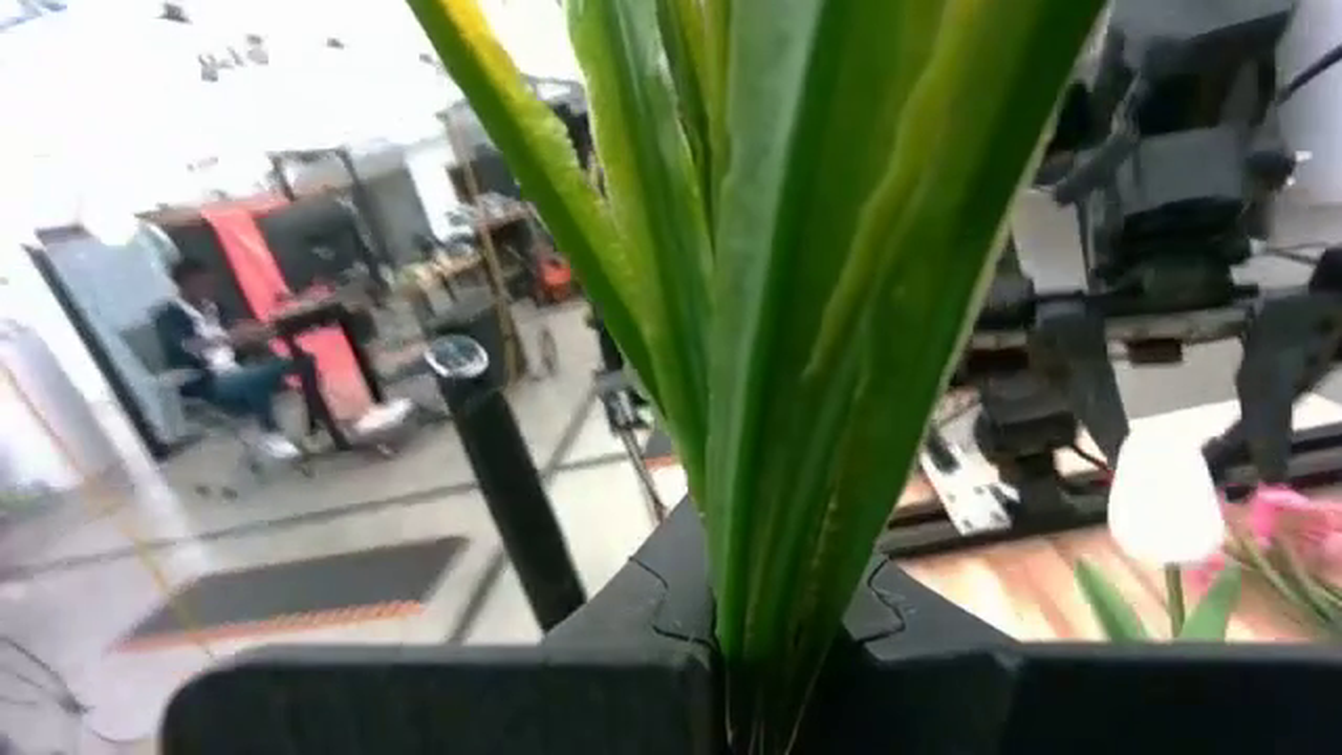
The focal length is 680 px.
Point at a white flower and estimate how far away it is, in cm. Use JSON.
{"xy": [1166, 525], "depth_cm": 24.7}
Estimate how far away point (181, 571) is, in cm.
317.5
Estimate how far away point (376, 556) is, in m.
2.829
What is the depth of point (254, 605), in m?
2.714
